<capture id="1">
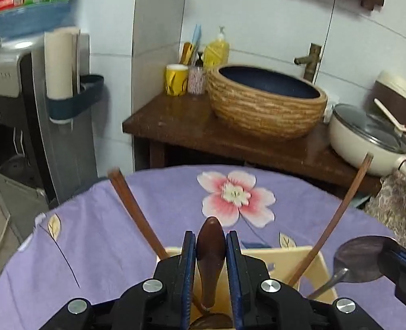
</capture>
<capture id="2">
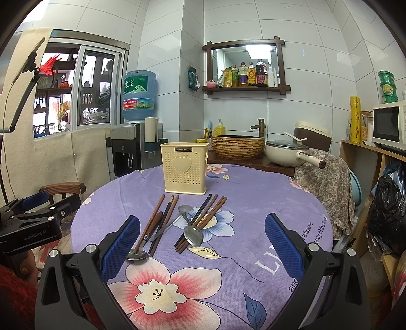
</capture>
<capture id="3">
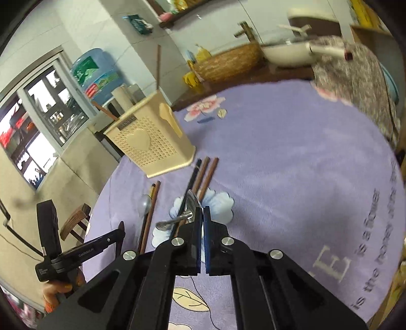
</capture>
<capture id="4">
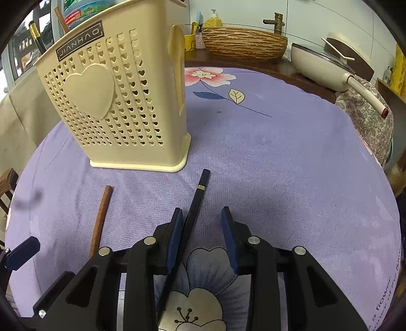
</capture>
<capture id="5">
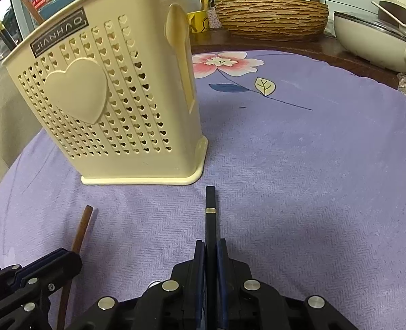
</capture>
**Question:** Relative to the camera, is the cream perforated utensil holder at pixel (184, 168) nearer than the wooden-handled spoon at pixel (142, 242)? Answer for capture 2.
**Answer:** no

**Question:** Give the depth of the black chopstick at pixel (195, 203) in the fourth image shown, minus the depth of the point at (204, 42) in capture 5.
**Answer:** -45.4 cm

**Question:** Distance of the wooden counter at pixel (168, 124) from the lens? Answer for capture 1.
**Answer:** ~70.4 cm

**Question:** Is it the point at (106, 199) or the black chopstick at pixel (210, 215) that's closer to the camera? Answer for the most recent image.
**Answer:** the black chopstick at pixel (210, 215)

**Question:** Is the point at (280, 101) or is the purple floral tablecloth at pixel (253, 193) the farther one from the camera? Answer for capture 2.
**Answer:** the point at (280, 101)

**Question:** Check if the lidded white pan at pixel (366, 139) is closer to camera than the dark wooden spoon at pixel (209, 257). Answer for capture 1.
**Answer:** no

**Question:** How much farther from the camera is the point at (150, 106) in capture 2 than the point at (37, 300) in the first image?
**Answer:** 79.3 cm

